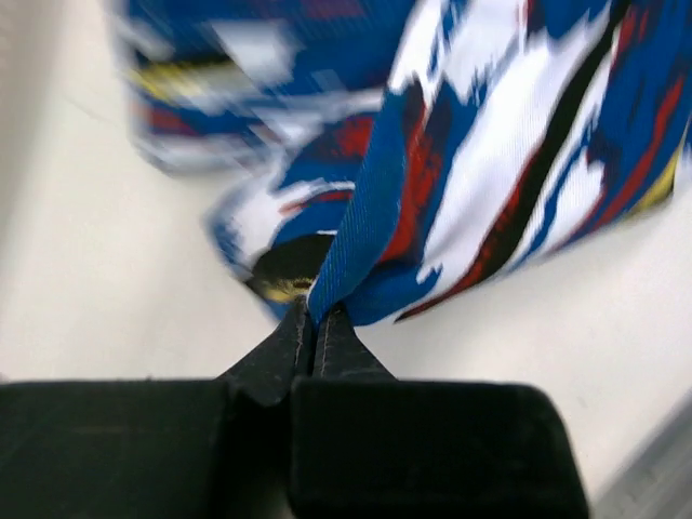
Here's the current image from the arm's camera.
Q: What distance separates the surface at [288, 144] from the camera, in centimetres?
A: 25 centimetres.
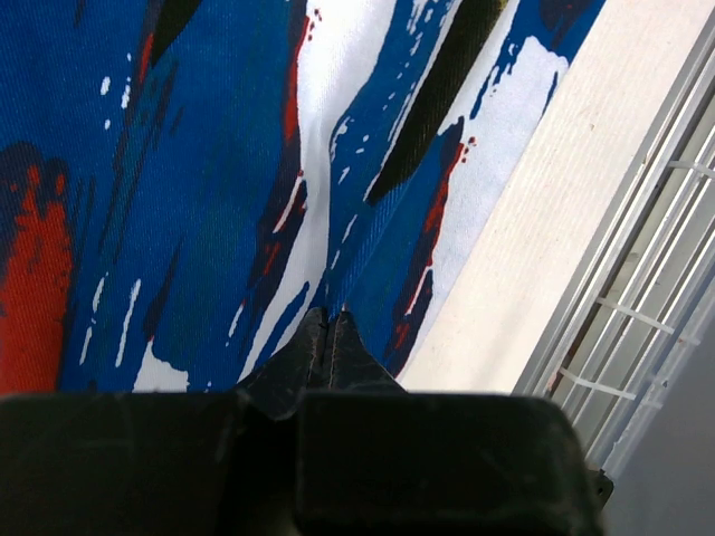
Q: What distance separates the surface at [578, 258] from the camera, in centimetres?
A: 24 centimetres.
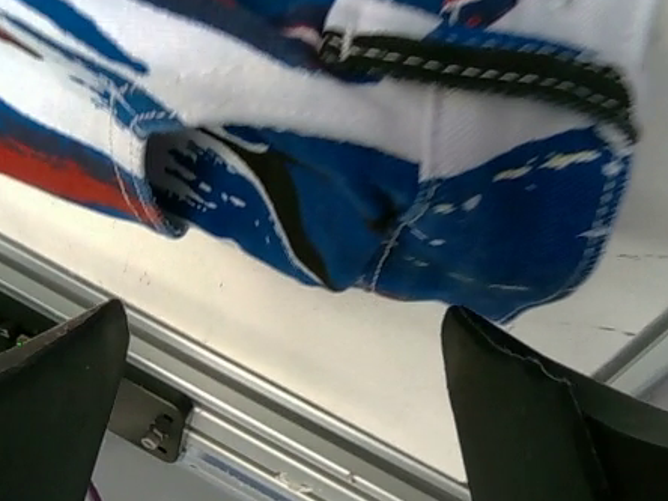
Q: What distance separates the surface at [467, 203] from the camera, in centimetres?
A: 11 centimetres.
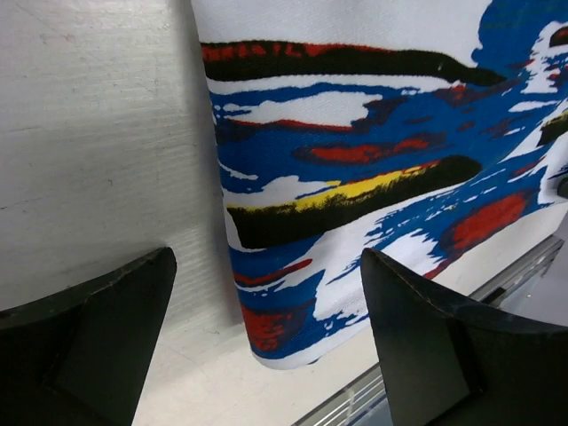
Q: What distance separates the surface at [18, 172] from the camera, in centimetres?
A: 10 centimetres.
